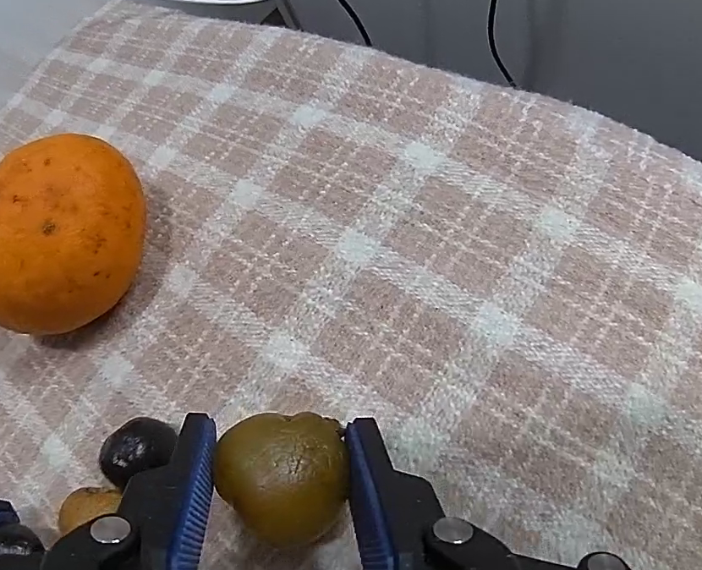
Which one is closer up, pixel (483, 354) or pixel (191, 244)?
pixel (483, 354)
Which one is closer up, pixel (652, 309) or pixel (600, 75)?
pixel (652, 309)
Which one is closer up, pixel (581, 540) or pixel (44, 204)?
pixel (581, 540)
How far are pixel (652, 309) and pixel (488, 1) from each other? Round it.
roughly 27 centimeters
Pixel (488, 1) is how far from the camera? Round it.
roughly 31 centimeters
